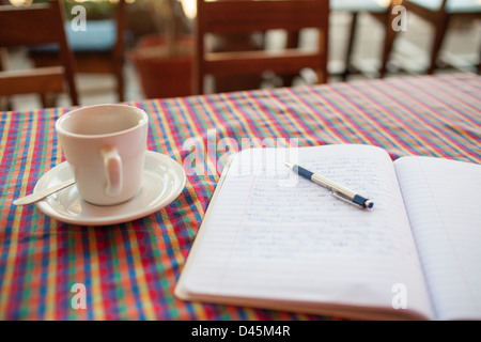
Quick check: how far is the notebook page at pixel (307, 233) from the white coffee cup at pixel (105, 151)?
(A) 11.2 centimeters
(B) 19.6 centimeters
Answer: (B) 19.6 centimeters
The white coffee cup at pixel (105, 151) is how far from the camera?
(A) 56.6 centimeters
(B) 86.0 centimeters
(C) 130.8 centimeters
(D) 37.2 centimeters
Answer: (A) 56.6 centimeters
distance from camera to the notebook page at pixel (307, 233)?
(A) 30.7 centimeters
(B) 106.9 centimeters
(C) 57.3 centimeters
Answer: (C) 57.3 centimeters
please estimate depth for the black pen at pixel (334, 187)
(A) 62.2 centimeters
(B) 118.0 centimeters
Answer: (A) 62.2 centimeters
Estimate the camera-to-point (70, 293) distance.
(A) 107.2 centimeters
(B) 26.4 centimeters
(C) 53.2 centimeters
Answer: (C) 53.2 centimeters
